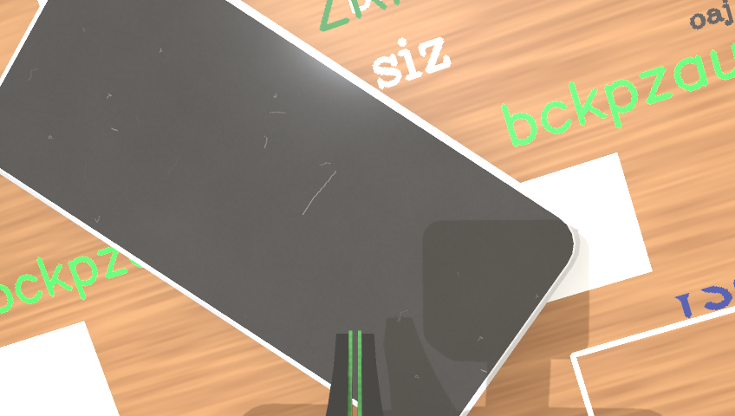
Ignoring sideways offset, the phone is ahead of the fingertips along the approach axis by 2.5 in.
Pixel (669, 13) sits 4.7 in from the gripper's fingertips.
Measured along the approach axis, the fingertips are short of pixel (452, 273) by 2.1 in.
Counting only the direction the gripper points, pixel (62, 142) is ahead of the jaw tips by 2.9 in.
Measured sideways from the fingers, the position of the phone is 0.8 in left.
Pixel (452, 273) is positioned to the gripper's right.
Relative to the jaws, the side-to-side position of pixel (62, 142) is 3.0 in left.
